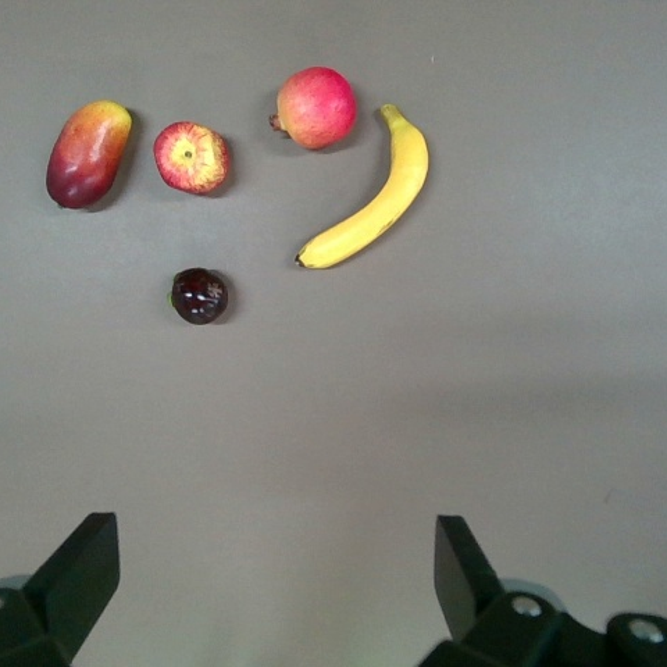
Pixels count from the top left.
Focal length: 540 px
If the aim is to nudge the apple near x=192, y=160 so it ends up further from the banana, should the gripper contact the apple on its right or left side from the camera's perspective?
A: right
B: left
A
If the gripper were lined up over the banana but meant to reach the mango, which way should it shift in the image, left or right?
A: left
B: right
A
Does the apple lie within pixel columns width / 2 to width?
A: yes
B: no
B
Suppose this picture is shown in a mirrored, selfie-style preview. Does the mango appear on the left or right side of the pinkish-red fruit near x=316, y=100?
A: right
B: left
A
